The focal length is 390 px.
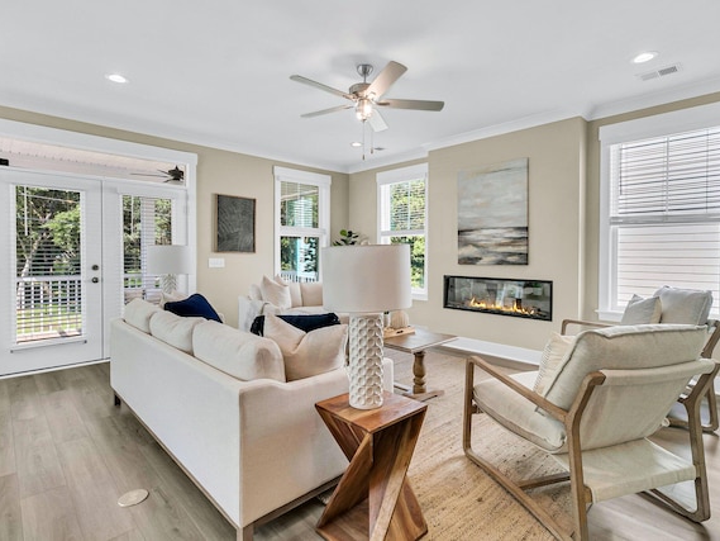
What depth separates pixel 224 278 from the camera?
5.22 meters

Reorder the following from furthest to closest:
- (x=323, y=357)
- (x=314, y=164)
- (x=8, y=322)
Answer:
1. (x=314, y=164)
2. (x=8, y=322)
3. (x=323, y=357)

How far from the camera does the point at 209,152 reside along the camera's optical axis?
198 inches

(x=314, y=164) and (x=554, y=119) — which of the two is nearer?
(x=554, y=119)

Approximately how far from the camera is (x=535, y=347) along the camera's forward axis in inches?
169

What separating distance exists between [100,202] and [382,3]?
3.62 meters

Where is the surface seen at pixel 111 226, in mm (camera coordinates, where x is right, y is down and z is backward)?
(-2750, -491, -4304)

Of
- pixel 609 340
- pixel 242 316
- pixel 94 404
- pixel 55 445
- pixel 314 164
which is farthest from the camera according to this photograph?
pixel 314 164

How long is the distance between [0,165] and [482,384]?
15.3 ft

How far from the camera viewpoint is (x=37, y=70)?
123 inches

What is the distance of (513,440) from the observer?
257cm

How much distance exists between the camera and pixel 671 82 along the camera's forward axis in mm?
3382

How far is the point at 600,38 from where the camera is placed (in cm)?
267

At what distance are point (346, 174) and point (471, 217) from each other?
2.67 meters

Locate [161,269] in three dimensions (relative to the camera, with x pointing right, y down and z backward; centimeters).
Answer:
(-207, -1, -404)

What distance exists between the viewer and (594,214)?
4.05 meters

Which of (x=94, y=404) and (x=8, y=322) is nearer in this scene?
(x=94, y=404)

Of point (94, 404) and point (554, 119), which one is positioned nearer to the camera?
point (94, 404)

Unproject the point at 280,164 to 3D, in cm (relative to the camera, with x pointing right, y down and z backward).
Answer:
(-118, -158, -577)

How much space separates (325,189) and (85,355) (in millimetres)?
3974

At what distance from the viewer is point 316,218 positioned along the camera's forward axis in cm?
638

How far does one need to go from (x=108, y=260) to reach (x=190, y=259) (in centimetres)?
87

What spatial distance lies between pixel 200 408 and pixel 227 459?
0.30 m
